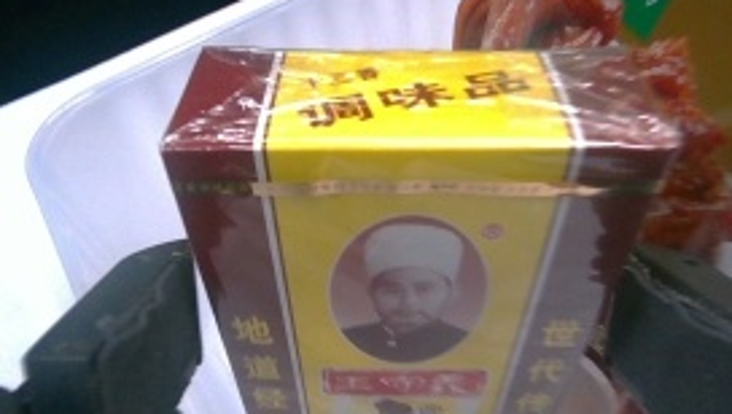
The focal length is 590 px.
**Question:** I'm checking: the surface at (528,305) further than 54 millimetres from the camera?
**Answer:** yep

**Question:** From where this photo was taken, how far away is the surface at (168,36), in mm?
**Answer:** 375 millimetres

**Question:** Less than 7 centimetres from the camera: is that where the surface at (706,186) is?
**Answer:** nope

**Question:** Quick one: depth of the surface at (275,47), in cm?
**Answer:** 18.1 centimetres

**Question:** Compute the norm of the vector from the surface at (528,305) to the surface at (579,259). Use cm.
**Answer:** 1.0 centimetres

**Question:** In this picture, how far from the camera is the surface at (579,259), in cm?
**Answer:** 6.8 centimetres

